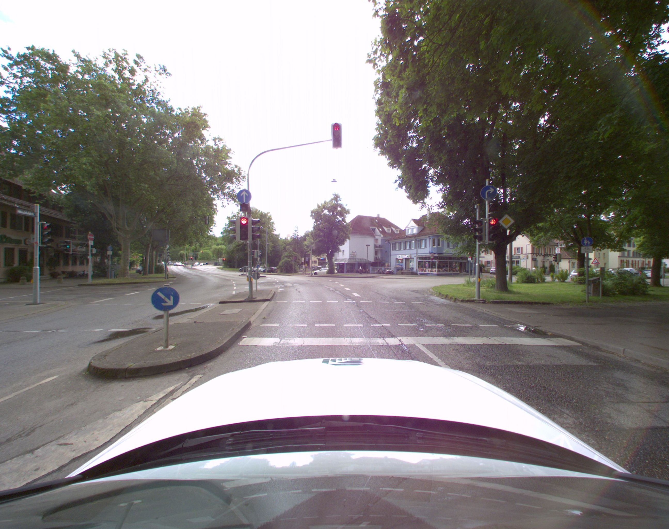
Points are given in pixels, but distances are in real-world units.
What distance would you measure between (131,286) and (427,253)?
4116 cm

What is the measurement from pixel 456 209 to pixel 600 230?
1547 centimetres

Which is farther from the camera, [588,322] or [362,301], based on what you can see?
[362,301]

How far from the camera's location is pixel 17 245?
2193 centimetres

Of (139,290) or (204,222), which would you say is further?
(204,222)

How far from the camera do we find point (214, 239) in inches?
2102

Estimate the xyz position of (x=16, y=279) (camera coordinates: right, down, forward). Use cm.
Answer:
(-2760, 140, 2138)

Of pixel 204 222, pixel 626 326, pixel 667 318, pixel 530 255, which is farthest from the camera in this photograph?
pixel 530 255

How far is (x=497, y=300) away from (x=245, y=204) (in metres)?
10.9

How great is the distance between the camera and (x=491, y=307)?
913cm

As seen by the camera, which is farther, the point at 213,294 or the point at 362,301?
the point at 213,294

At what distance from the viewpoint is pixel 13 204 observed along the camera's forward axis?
21.5 m

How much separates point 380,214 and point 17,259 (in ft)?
200

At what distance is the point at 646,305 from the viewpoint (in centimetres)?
1035

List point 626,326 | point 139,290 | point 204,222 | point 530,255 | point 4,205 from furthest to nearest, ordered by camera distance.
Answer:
point 530,255, point 204,222, point 4,205, point 139,290, point 626,326

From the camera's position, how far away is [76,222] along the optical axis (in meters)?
27.5

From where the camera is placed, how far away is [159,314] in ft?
26.6

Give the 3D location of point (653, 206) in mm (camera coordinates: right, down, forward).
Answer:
(18071, -3203, 14409)

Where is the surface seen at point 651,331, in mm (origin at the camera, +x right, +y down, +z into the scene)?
(7309, 1568, 5852)

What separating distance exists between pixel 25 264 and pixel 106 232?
6.60 meters

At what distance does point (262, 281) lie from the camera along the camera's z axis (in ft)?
76.1

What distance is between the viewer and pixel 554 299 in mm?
11299

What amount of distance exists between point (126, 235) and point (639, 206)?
3707cm
